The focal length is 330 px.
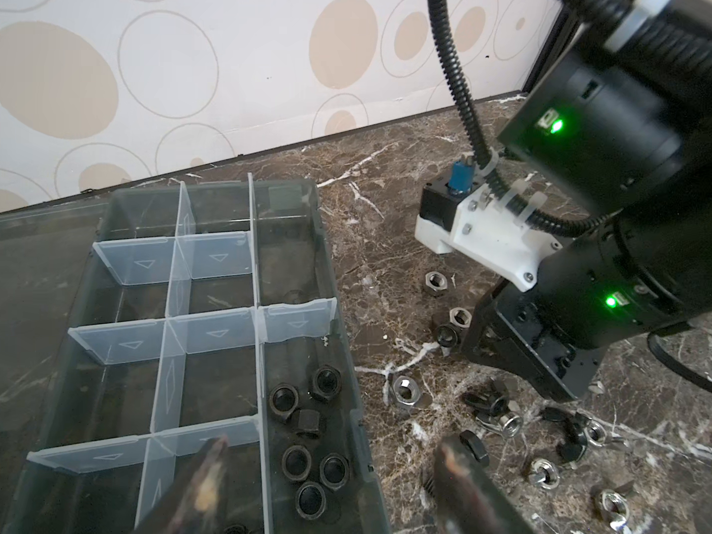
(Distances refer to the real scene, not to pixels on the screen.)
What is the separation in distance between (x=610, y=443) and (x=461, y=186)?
22.4 cm

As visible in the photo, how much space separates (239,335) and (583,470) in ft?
0.921

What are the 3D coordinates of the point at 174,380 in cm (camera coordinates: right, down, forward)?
(-13.3, 7.7, 23.3)

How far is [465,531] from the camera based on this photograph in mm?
70

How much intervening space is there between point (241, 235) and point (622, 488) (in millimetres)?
346

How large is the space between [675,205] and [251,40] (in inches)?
16.49

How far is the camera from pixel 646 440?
288 millimetres

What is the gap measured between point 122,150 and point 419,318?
15.48 inches

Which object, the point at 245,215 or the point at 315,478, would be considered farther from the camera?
the point at 245,215

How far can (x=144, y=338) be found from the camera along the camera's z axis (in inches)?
9.31

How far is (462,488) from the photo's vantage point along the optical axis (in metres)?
0.074

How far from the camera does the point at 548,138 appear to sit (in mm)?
148

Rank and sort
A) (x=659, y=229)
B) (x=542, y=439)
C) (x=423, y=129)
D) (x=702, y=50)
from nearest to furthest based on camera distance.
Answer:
1. (x=702, y=50)
2. (x=659, y=229)
3. (x=542, y=439)
4. (x=423, y=129)

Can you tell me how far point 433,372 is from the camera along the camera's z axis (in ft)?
0.968

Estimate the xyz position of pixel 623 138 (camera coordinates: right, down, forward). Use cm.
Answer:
(10.1, -4.6, 13.6)

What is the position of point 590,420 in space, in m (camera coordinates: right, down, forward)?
(0.180, 0.111, 0.275)

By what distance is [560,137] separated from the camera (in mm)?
145

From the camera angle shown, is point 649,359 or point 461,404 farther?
point 649,359

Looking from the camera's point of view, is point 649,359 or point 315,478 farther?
point 649,359

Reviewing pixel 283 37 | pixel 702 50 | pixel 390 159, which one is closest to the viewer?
pixel 702 50

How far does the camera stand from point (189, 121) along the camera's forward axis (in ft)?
1.336

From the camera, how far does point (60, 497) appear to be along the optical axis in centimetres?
19.3

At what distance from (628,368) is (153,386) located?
1.361 feet
